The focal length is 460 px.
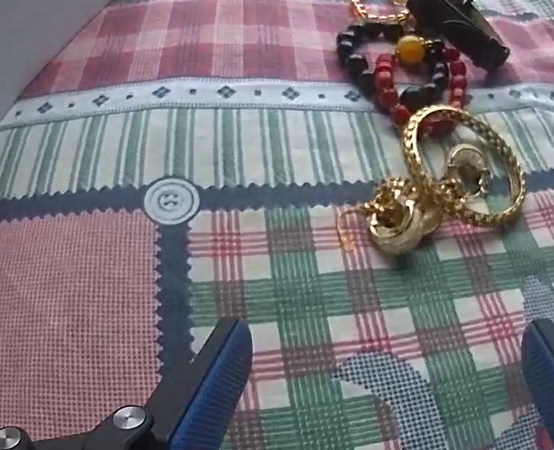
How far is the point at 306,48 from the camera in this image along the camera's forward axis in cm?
25.3

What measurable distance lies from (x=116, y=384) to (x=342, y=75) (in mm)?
191

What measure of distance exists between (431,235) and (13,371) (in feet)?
0.59

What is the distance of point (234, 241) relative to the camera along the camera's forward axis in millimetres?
183

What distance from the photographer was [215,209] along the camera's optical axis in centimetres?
19.0

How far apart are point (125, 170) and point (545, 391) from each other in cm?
17.9

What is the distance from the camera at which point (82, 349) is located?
0.15 metres

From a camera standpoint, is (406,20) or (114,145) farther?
(406,20)

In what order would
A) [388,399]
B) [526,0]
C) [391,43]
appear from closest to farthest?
[388,399] → [391,43] → [526,0]

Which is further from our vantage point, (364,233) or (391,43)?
(391,43)

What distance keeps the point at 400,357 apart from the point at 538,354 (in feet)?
0.24

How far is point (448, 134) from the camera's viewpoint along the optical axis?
221 millimetres

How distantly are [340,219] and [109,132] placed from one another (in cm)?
11.7

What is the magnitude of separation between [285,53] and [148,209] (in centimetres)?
12.2

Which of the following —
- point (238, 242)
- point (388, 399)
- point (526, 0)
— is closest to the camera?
point (388, 399)

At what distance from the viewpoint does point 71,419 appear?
141 mm

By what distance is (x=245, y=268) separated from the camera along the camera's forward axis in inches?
6.96

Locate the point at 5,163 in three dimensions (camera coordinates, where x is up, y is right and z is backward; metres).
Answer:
(0.027, -0.136, -0.197)

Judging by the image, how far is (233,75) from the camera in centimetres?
23.4

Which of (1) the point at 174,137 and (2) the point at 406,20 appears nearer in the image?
(1) the point at 174,137

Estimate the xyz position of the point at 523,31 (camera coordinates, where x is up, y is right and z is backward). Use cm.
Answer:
(14.7, 17.9, -28.6)

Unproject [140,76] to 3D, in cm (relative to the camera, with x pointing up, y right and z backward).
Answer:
(7.7, -7.6, -23.1)

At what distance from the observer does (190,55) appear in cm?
24.0
